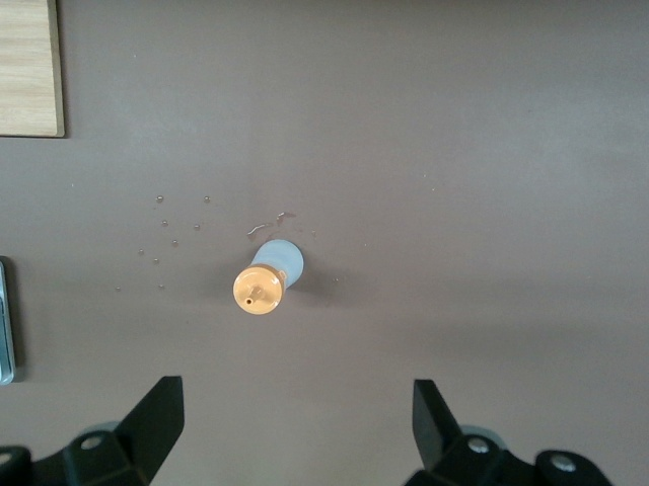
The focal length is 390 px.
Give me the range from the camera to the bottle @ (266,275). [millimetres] about 421mm
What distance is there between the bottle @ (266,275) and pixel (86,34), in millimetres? about 442mm
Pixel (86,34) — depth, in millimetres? about 543mm
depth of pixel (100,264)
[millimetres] about 591mm
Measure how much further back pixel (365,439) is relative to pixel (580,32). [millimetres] about 97mm
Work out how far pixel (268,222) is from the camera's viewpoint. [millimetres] about 573mm
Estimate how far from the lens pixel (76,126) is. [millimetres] about 562mm
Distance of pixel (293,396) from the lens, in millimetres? about 612mm
